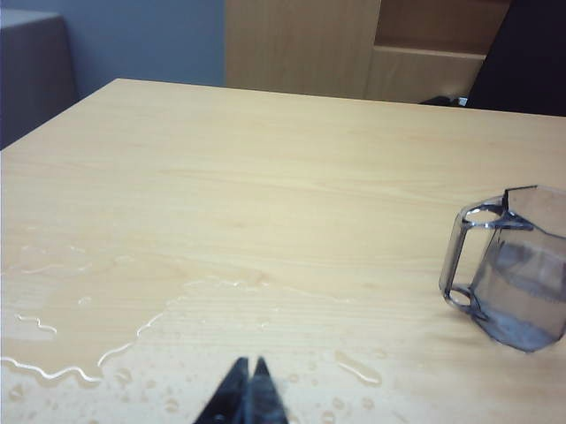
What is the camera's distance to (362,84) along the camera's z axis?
155.6cm

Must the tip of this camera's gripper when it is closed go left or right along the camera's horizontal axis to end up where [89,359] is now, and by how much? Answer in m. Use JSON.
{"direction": "left", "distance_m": 0.120}

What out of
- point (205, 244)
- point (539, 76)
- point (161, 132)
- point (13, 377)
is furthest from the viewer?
point (539, 76)

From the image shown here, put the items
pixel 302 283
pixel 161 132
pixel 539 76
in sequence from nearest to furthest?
pixel 302 283 < pixel 161 132 < pixel 539 76

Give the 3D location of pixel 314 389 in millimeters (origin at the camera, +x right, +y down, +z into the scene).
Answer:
(15, 112, 254)

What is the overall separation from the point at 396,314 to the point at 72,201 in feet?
1.115

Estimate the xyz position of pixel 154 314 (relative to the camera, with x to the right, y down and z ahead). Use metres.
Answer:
(-0.100, 0.075, 0.297)

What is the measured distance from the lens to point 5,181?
1.461ft

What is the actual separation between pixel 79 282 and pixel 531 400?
0.335 metres

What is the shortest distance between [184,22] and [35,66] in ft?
2.439

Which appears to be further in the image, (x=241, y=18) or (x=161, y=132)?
(x=241, y=18)

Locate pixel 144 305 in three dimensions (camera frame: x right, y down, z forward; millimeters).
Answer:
(-110, 70, 303)

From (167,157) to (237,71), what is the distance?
3.921ft

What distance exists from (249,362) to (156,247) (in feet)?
0.497

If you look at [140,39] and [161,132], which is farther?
[140,39]

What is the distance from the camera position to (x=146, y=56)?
6.723 feet

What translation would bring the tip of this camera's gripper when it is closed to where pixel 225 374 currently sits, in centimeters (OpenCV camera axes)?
(-3.3, 6.6, 16.3)

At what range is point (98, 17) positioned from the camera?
1980 millimetres

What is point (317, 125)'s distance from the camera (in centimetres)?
69.4

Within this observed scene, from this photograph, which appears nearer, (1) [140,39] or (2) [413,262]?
(2) [413,262]

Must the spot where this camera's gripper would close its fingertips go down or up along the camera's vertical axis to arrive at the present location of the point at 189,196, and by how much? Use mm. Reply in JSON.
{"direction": "up", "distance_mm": 56}

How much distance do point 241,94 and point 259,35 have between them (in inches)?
32.43

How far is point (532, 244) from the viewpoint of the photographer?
253 millimetres

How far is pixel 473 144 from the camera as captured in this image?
0.678m

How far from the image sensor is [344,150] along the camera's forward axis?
1.987 ft

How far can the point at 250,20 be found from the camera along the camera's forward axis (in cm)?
151.6

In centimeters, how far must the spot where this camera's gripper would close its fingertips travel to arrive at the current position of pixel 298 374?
18.2
